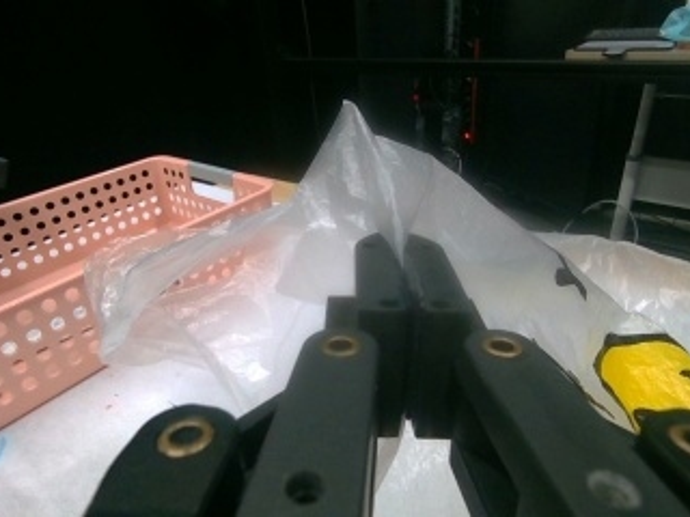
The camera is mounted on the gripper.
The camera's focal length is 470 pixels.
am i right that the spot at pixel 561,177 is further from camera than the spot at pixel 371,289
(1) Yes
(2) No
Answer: (1)
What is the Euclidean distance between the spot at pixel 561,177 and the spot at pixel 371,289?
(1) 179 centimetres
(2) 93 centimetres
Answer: (1)
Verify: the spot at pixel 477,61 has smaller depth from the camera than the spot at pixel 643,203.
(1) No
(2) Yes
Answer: (2)
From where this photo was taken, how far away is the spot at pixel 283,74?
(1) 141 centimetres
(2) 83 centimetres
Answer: (1)
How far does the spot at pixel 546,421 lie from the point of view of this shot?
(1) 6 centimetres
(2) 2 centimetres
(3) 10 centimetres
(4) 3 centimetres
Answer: (1)
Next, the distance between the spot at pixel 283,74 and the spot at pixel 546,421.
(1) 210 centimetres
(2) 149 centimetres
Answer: (2)
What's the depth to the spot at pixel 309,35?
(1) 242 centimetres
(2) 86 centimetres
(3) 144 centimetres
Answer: (3)
